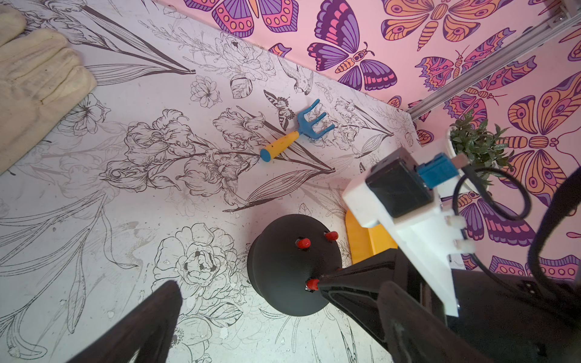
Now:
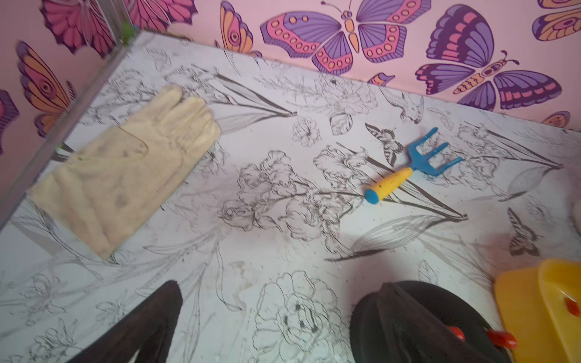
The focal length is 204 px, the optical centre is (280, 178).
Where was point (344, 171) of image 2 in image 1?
[243, 133]
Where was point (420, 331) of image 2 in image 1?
on the gripper
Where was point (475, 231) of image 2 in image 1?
[339, 179]
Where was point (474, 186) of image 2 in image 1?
[341, 147]
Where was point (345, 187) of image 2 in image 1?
[243, 147]
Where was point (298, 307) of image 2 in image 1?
[197, 253]
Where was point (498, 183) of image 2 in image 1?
[356, 145]
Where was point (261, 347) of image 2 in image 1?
hidden
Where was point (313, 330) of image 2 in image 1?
[212, 269]
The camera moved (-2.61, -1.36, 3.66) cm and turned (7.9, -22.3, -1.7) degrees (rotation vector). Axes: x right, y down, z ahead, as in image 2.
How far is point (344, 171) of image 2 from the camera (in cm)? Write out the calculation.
Same point in image 1: (243, 133)
Lens distortion: small
Corrected for the turn = (243, 133) rotated by (-7.9, 22.3, 1.7) degrees = (324, 162)
Parallax in x = 324 - 344 = -20 px
Pixels from centre = 324 - 280 = 44 px
Depth = (focal length * move right - pixels from centre * move ahead) / parallax = (204 * (-2.61) - 44 * 3.66) / (-20) = (-532.44 - 161.04) / (-20) = -693.48 / (-20) = 34.7 cm
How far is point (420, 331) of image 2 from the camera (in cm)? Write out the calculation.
Same point in image 1: it moves with the camera, so can't triangulate
Depth ~ 7.0 cm
